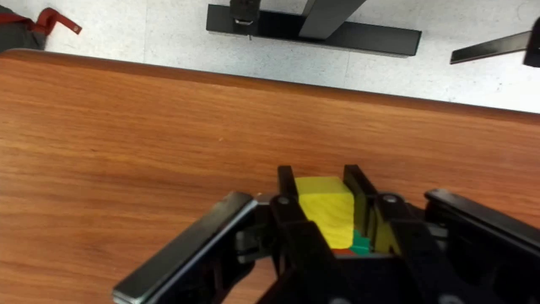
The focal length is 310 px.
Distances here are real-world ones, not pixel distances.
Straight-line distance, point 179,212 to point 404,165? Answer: about 15.8 cm
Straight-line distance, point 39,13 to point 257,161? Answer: about 104.9 cm
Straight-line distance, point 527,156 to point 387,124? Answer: about 9.7 cm
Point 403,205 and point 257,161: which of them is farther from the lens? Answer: point 257,161
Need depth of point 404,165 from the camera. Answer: about 20.8 cm
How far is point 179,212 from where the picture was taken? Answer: about 21.7 cm
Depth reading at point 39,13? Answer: about 90.6 cm
